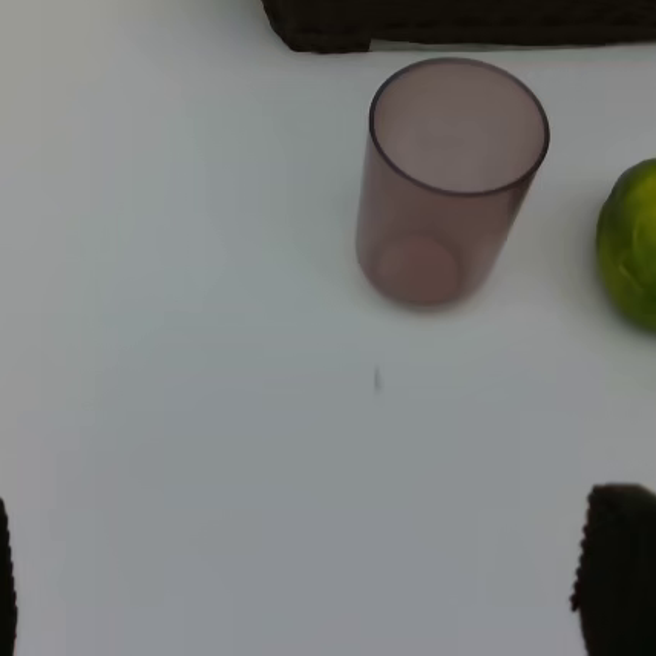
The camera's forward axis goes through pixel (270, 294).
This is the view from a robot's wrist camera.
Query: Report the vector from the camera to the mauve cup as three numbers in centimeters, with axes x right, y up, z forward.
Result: 7.6, 6.1, 37.7
